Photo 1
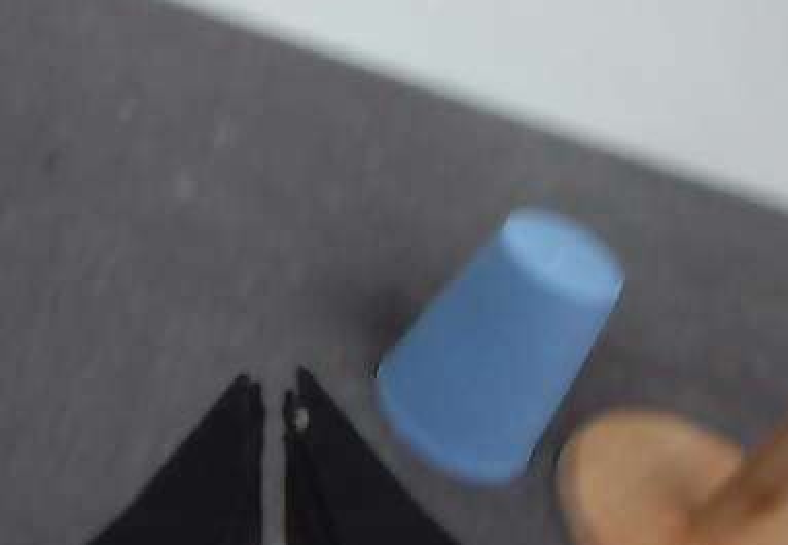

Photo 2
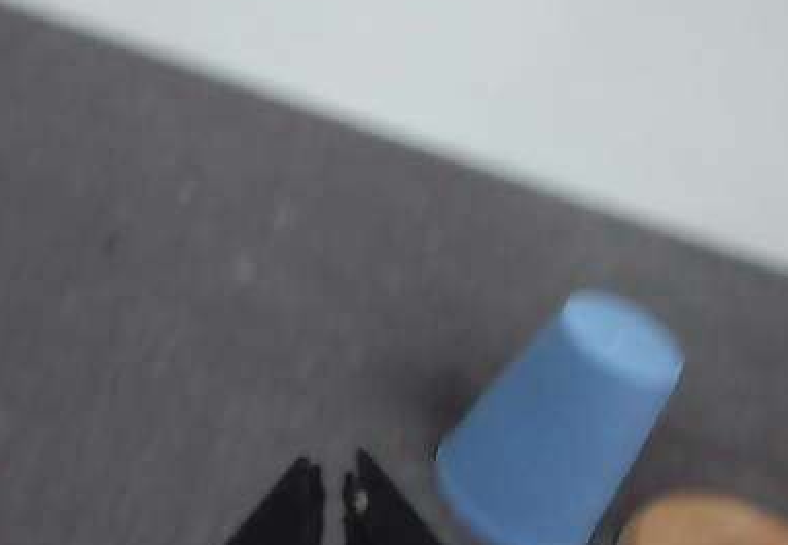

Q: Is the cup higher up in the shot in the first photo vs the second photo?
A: Yes
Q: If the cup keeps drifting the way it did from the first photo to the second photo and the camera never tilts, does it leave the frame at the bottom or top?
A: Bottom
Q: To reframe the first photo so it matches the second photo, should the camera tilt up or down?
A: Up
